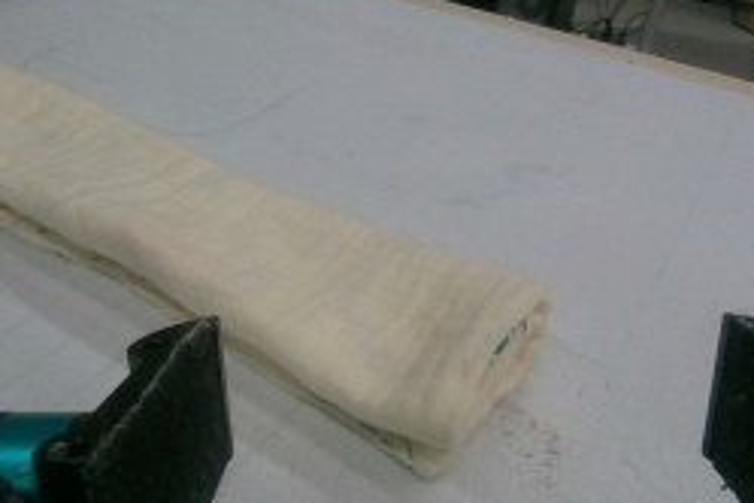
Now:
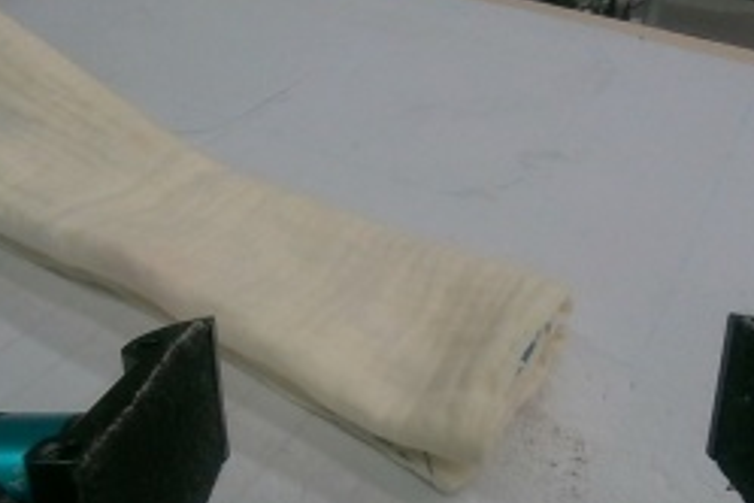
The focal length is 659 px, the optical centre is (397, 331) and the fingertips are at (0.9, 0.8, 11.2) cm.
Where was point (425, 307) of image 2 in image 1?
[409, 302]
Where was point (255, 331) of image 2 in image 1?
[248, 313]
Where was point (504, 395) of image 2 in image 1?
[477, 383]
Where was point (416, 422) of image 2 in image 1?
[392, 404]
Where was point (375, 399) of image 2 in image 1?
[356, 383]
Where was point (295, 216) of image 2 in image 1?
[294, 215]
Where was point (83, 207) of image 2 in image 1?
[96, 191]
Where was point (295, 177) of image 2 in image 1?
[292, 180]
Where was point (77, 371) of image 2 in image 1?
[83, 349]
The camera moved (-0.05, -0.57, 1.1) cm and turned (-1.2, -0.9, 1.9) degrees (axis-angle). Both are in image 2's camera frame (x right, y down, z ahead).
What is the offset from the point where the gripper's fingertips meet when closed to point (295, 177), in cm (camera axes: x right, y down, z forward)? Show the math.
In image 1: (292, 180)
Lens distortion: small
Corrected for the turn = (292, 180) rotated by (1.2, 0.9, -1.9) degrees = (297, 169)
Shift in y = 169 - 177 = -8 px, too small to triangulate
Depth by eye ~ 27.2 cm
Right of the camera = (x - centre x) * depth / focal length = (295 - 397) * 27.2 / 659 = -4.2 cm
Down from the camera = (y - centre y) * depth / focal length = (177 - 331) * 27.2 / 659 = -6.4 cm
From the fingertips = (right, down, depth) - fingertips = (-4.2, -6.4, 27.2) - (0.9, 0.8, 11.2) = (-5.1, -7.2, 16.0) cm
Is that point where the fingertips would close? no
